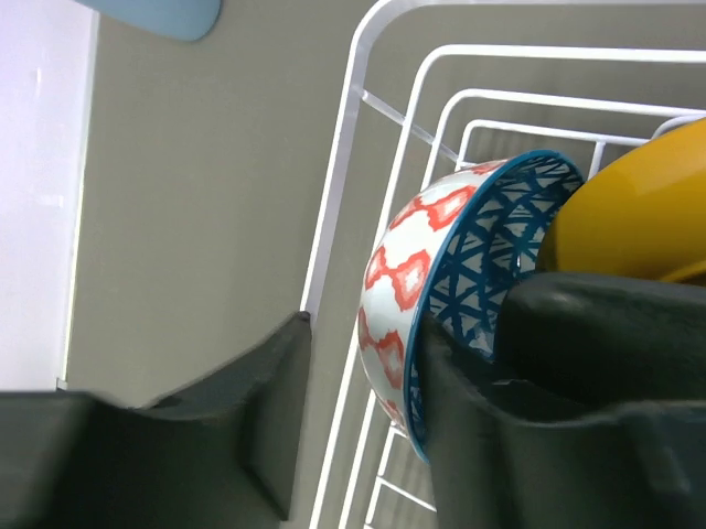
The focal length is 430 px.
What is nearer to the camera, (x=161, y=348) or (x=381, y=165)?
(x=381, y=165)

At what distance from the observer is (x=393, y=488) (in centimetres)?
25.9

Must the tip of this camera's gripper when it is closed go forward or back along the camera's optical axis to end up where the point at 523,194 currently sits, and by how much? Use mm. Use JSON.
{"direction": "forward", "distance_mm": 20}

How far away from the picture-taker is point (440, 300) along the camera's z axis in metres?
0.19

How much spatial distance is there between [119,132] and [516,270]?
0.35 metres

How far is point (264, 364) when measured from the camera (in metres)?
0.10

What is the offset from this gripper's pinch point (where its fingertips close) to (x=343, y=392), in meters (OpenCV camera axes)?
(-0.010, 0.061, 0.120)

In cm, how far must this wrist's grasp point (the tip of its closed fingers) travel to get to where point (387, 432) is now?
14.2

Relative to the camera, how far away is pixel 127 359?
1.231 ft

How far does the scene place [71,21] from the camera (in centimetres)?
43.8

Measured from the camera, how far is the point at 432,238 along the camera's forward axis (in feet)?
0.38

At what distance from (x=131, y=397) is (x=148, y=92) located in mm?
262

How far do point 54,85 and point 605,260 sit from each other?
0.53 m

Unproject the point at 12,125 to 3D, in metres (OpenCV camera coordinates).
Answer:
(-0.335, -0.136, 0.412)

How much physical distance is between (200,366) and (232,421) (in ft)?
0.97

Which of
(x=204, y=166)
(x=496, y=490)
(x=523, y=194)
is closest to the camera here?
(x=496, y=490)

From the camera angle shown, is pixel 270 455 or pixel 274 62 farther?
pixel 274 62

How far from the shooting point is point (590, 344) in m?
0.08

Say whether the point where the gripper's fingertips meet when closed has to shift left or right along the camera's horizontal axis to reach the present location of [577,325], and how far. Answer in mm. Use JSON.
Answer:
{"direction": "right", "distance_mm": 43}

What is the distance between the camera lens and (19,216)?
0.43 metres

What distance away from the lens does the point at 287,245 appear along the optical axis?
29.5cm

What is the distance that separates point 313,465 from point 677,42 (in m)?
0.31

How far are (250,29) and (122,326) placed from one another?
0.27 meters

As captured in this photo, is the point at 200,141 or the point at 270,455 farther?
the point at 200,141

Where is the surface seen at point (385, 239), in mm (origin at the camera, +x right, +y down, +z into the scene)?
(8, -8, 137)

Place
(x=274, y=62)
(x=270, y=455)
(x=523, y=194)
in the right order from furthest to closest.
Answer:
(x=274, y=62) > (x=523, y=194) > (x=270, y=455)

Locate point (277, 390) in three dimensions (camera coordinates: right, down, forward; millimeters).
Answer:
(-18, 27, 94)
